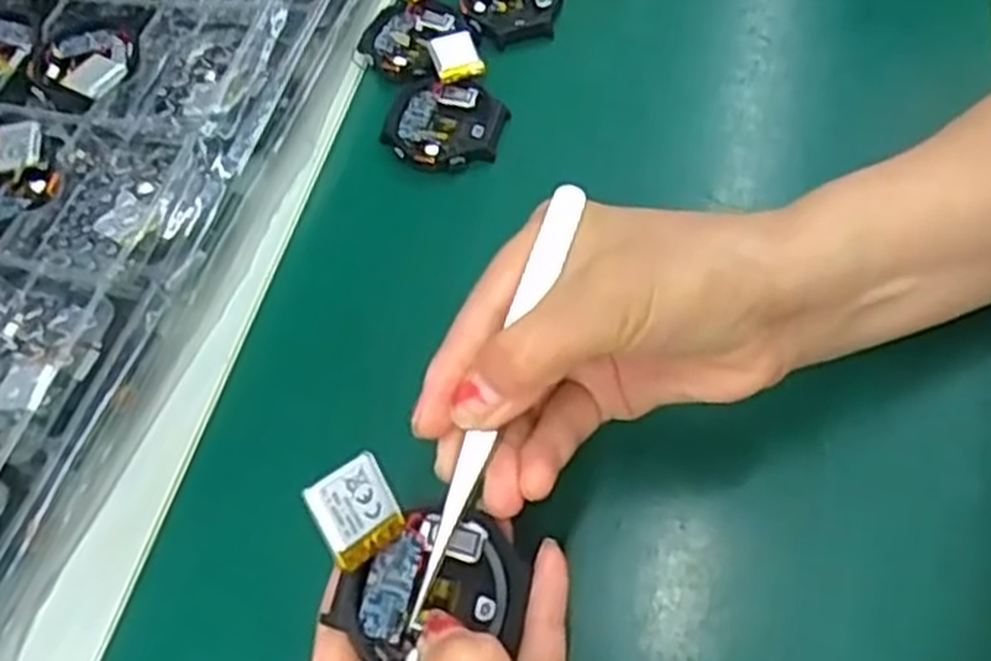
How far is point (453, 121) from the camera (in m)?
0.407
